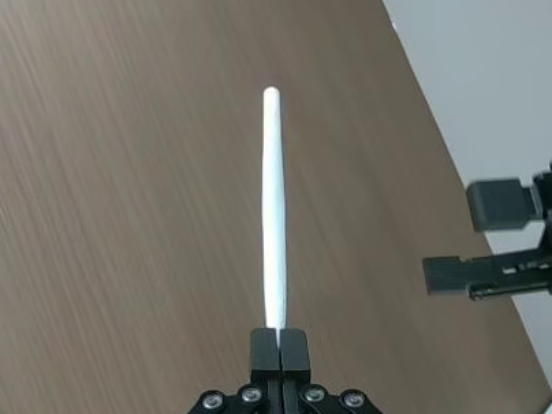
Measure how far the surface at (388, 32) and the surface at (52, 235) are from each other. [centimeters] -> That's roughly 56.9 cm.
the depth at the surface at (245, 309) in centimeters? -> Maybe 47.6 cm.
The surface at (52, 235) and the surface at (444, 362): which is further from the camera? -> That's the surface at (444, 362).
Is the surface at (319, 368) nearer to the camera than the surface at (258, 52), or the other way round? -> The surface at (319, 368) is in front.
